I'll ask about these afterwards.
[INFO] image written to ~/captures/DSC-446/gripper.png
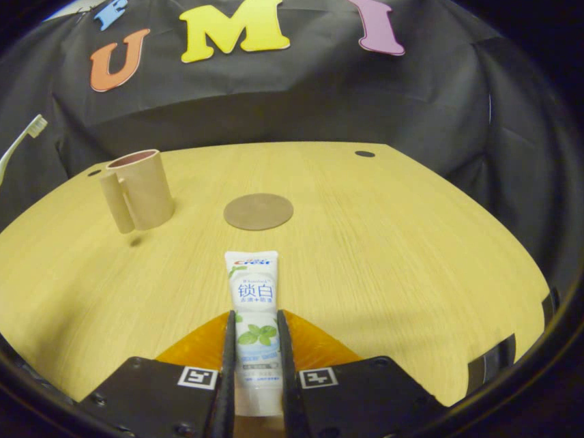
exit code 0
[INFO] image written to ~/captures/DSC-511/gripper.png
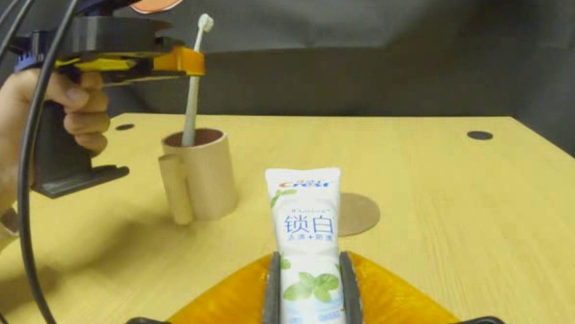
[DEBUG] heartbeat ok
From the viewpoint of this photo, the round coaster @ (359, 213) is 31.9 cm away.
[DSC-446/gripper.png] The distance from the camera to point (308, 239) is 22.8 cm.
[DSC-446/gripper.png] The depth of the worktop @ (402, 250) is 21.1 cm.
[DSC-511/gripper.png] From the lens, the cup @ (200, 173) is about 30.2 cm away.
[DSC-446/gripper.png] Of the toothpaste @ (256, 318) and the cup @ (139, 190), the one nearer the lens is the toothpaste.
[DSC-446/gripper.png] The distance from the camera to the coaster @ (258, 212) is 27.1 cm.
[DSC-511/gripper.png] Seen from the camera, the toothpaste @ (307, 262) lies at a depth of 13.3 cm.
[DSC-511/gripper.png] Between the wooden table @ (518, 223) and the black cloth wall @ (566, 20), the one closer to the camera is the wooden table.
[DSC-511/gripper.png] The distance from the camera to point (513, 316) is 15.2 cm.
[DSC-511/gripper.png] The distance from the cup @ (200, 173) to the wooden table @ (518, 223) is 32.8 cm.
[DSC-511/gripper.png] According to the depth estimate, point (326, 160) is 45.9 cm from the camera.
